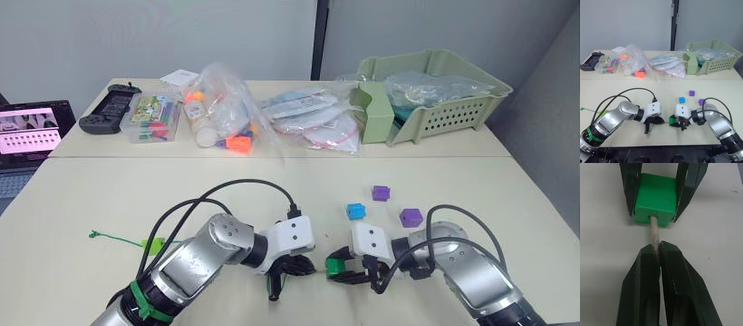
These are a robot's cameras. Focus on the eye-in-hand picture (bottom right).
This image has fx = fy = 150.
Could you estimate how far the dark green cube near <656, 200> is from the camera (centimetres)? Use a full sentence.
Along the camera's viewing axis, the dark green cube near <656, 200> is 10 centimetres out.
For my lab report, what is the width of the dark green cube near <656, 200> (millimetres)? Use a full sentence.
The real width of the dark green cube near <656, 200> is roughly 28 millimetres.
